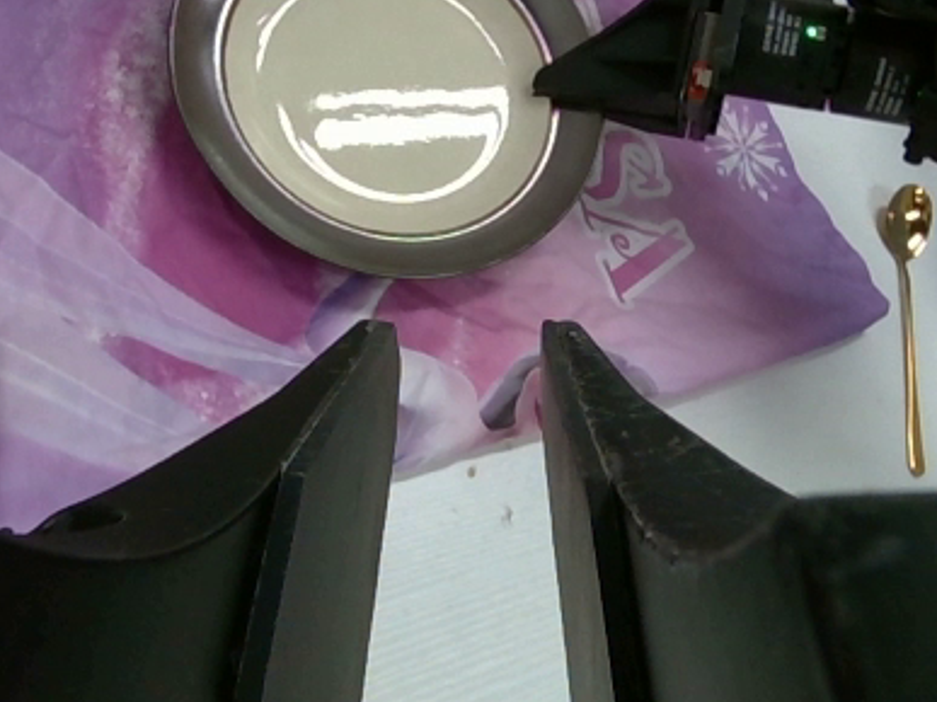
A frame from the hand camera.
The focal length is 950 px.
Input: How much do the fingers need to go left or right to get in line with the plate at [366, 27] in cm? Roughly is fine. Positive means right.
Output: -7
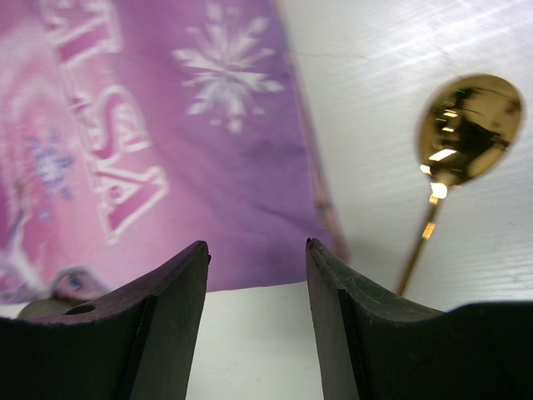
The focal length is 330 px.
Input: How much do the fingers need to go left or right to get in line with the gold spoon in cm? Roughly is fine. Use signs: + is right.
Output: 10
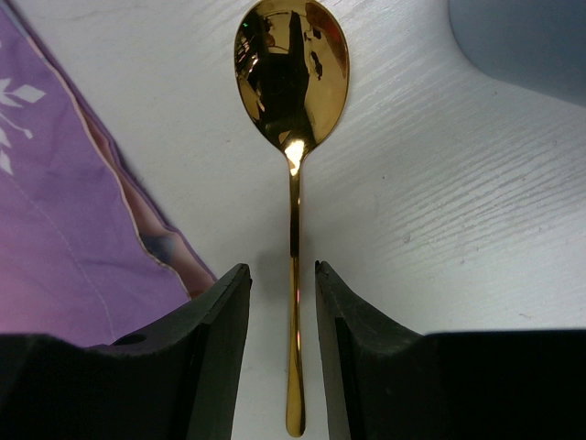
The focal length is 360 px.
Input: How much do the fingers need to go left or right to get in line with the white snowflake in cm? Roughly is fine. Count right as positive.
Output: -11
